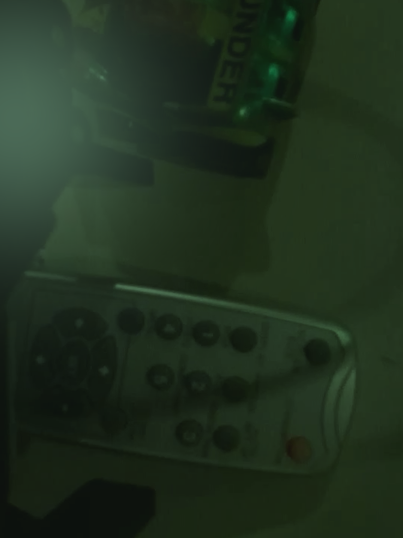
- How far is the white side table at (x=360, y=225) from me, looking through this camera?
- 166mm.
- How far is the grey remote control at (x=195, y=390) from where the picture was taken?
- 154mm.
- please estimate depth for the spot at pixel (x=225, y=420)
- 156mm.
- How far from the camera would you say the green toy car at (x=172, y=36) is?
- 147mm.
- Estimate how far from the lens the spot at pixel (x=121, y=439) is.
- 157mm.
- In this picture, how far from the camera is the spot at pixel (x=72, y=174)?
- 113mm.
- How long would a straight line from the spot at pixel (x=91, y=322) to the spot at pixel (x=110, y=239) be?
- 47mm.
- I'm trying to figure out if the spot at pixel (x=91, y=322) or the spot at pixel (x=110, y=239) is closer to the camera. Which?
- The spot at pixel (x=91, y=322).
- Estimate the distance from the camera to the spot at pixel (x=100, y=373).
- 156mm.
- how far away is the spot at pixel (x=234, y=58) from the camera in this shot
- 138mm.
